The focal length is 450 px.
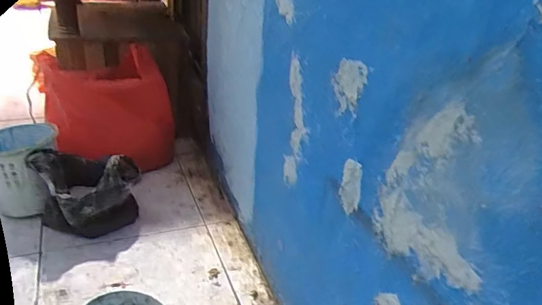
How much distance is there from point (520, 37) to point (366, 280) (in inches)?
15.20

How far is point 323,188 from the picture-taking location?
734mm

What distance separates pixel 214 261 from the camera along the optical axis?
3.615ft

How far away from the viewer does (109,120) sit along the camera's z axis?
1.38 meters

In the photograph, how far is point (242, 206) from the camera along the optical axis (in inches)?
49.09

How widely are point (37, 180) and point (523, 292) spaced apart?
1130 millimetres

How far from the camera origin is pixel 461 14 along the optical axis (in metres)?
0.43

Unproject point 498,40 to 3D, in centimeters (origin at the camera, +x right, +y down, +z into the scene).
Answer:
(19.8, -9.8, 39.0)

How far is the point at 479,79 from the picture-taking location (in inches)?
16.31

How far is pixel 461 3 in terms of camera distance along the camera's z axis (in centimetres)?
42.6

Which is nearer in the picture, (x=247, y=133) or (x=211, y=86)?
(x=247, y=133)

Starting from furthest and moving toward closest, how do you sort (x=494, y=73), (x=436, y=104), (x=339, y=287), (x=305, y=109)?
(x=305, y=109), (x=339, y=287), (x=436, y=104), (x=494, y=73)

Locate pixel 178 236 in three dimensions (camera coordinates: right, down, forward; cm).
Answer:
(-24.6, 22.2, 118.2)

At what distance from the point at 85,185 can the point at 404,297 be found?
1.00 metres

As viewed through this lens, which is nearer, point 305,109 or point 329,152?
point 329,152

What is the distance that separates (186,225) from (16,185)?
452 millimetres

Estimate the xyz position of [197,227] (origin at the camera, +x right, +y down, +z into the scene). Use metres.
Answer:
(-0.200, 0.204, 1.210)

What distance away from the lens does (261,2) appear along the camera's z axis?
0.96 meters

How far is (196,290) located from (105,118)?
638 mm

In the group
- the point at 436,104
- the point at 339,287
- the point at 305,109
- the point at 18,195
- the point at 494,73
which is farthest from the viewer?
the point at 18,195

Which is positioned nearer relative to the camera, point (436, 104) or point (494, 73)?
point (494, 73)

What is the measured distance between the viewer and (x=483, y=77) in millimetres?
407

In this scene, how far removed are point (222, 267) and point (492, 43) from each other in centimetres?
84.8
